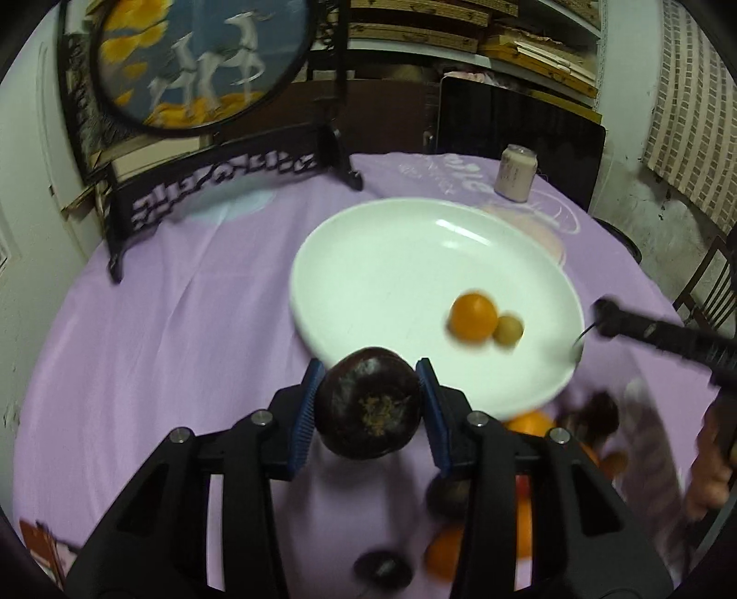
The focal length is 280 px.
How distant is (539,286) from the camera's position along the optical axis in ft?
0.82

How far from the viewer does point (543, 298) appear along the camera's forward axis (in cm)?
24.1

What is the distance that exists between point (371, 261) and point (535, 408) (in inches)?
7.68

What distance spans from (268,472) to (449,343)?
173 mm

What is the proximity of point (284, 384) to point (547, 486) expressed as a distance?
0.17m

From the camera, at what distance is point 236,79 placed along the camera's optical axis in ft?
0.85

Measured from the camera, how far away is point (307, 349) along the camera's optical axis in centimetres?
20.4

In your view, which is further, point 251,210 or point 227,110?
point 251,210

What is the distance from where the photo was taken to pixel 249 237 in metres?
0.32

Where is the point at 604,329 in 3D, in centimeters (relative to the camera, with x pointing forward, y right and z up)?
(13.6, 15.4, -2.4)

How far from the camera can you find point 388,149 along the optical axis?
3.381 feet

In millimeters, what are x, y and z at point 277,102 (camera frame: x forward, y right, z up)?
(852, -340, 713)

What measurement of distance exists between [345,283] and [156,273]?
229mm

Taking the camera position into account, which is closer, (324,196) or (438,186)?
(324,196)

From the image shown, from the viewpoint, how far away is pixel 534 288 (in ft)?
0.83

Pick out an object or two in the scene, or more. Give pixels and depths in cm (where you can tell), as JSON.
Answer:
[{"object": "dark purple round fruit", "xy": [368, 410], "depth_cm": 9.3}, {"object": "chair", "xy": [709, 295]}, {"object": "black carved stand", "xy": [217, 179], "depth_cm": 34.5}, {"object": "small orange fruit", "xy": [474, 316], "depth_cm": 19.2}, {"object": "white plate", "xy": [332, 249], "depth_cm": 26.3}]

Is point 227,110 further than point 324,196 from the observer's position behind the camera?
No

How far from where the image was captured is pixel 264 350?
0.20 metres
